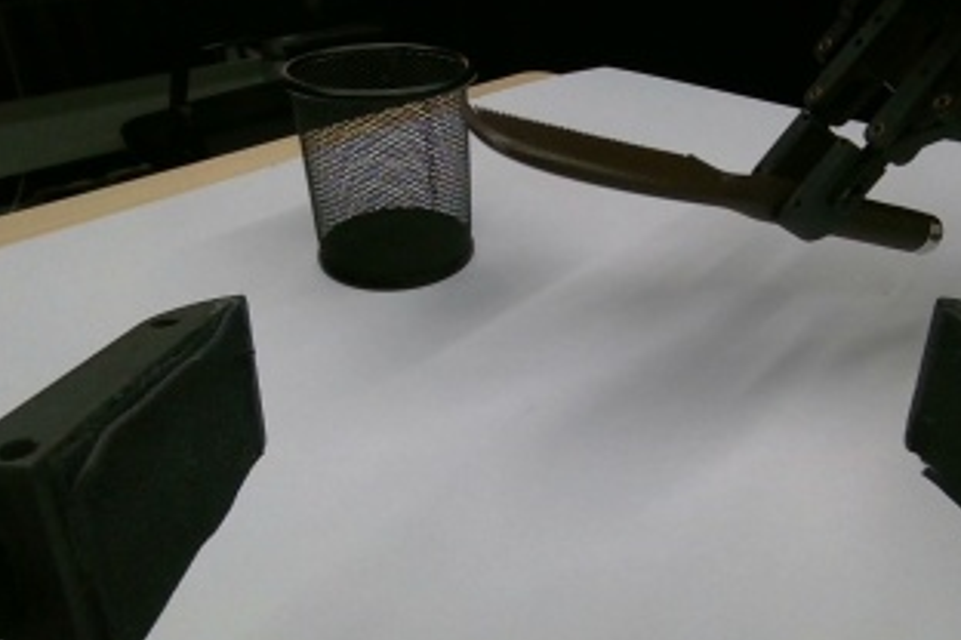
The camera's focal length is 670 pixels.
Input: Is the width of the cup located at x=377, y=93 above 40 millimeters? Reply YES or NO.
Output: YES
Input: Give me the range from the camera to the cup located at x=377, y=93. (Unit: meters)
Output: 0.277 meters or so.
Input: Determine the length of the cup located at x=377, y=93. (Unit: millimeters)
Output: Roughly 126 millimeters.
